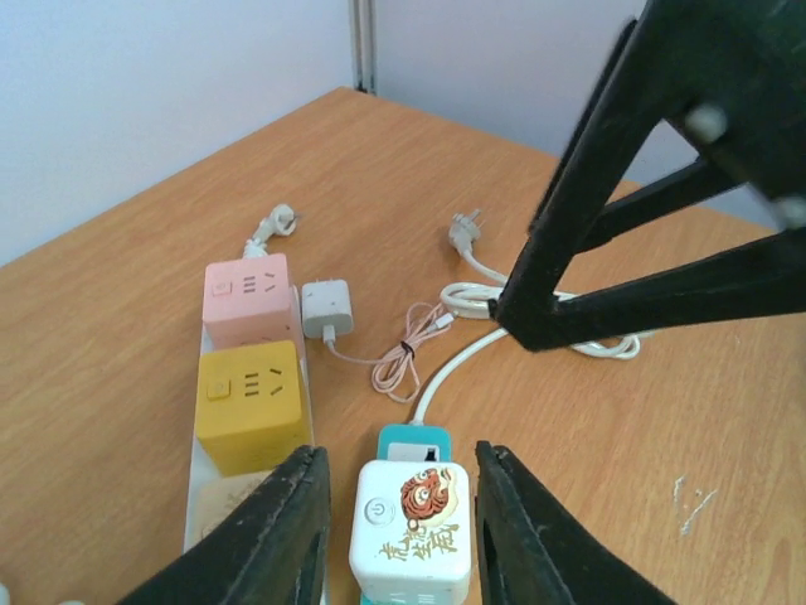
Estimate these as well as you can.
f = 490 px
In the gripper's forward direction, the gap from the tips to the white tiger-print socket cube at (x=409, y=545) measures 8 centimeters.
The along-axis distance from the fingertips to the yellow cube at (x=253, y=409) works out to 15 centimeters.
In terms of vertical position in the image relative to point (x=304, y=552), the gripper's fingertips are further up.
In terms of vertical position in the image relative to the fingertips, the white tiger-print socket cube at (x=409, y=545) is further down.
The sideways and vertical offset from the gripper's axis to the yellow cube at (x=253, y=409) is 9 centimeters left and 11 centimeters down.
